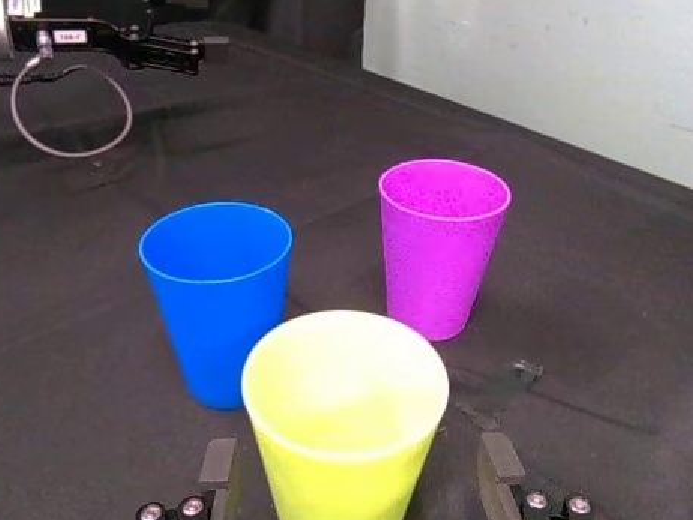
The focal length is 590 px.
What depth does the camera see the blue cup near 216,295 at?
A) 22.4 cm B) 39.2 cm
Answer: A) 22.4 cm
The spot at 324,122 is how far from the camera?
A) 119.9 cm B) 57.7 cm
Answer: B) 57.7 cm
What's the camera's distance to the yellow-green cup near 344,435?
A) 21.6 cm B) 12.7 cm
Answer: A) 21.6 cm
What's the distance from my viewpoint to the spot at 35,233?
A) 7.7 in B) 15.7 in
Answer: B) 15.7 in
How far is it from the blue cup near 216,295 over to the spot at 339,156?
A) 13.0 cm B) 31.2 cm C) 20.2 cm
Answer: B) 31.2 cm
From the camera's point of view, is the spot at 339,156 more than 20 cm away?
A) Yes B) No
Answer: A) Yes
